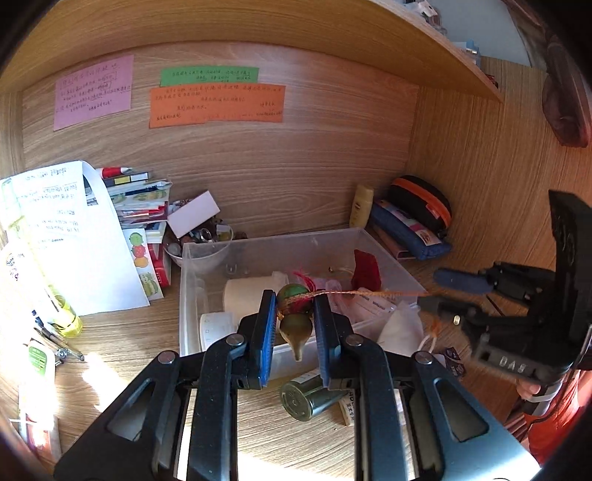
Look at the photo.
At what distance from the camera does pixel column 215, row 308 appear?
27.6 cm
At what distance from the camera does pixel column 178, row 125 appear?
27.1 cm
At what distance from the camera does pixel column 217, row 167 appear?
33.4 cm
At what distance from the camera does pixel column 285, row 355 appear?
17.6 cm
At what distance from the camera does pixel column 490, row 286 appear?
13.9 cm
